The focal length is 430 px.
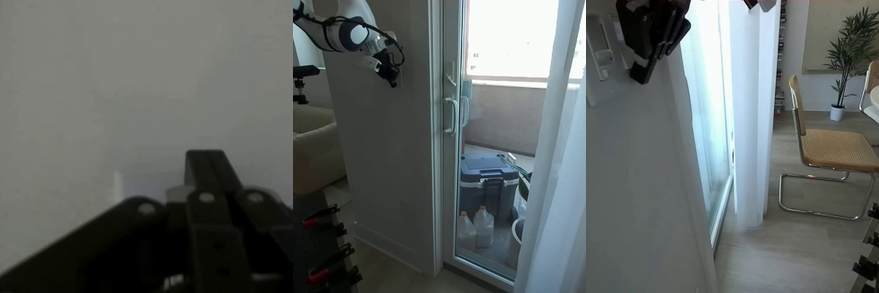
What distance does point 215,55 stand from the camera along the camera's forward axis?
23.1 cm

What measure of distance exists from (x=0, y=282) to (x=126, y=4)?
0.201 m

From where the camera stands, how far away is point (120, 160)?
0.193 meters

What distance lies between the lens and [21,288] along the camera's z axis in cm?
8.9

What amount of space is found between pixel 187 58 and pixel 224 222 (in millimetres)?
134

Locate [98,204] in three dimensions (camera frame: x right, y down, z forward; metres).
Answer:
(-0.020, 0.025, 0.181)

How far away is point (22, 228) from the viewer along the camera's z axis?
0.573 ft

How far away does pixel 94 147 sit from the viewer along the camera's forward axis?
0.197 m

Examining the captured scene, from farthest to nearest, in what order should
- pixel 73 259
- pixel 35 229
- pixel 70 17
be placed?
pixel 70 17 → pixel 35 229 → pixel 73 259

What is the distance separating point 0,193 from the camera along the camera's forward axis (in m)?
0.183

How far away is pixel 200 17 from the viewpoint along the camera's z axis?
0.248 meters

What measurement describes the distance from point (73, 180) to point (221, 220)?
0.089 meters

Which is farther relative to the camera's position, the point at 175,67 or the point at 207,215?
the point at 175,67

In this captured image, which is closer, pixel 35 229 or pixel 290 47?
pixel 35 229

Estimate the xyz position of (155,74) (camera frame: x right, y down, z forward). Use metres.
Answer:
(0.005, -0.038, 0.223)

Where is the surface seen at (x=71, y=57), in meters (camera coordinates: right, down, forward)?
(-0.041, -0.048, 0.228)

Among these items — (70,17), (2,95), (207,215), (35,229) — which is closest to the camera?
(207,215)

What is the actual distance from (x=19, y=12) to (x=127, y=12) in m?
0.064

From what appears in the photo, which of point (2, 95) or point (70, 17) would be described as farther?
point (70, 17)

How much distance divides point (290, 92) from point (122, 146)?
9.0cm

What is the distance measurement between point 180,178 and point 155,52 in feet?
0.259

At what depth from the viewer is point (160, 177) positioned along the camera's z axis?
0.619 feet

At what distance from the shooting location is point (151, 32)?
0.241 m
